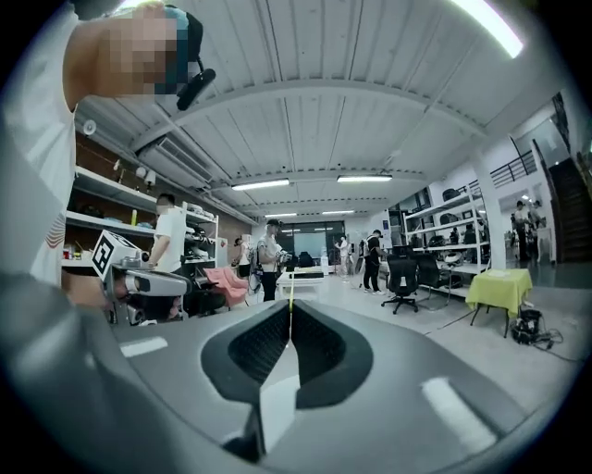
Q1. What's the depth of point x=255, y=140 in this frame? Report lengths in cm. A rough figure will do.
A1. Estimated at 201 cm.

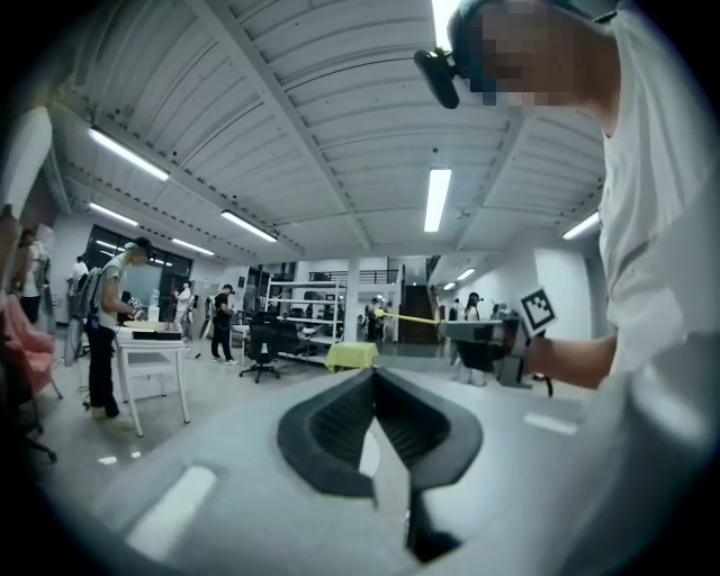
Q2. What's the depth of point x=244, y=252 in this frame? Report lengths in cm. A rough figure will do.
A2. Estimated at 444 cm.

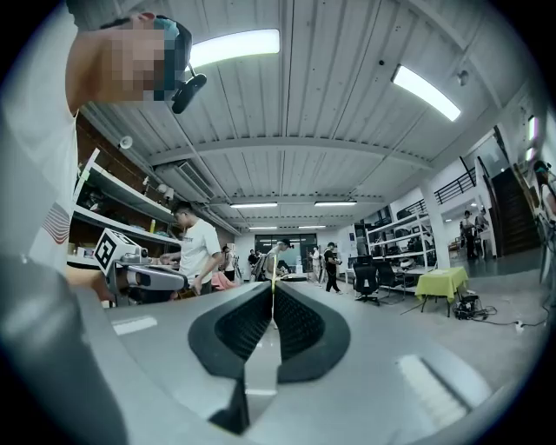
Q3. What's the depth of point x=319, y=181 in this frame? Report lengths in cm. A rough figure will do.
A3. Estimated at 302 cm.

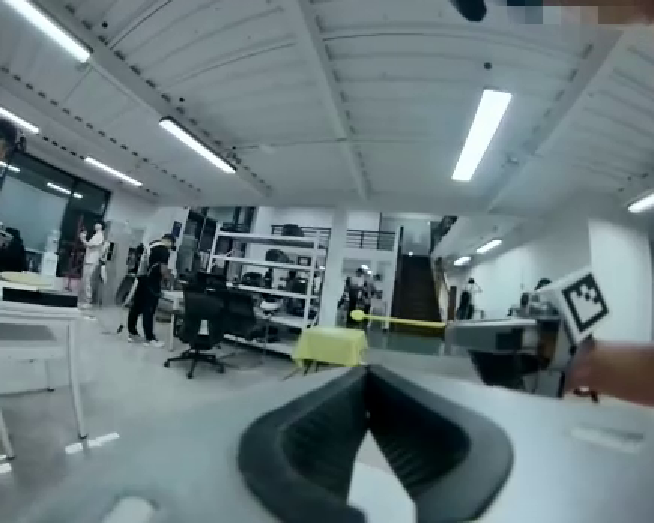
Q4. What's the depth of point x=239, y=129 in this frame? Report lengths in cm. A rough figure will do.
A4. Estimated at 261 cm.

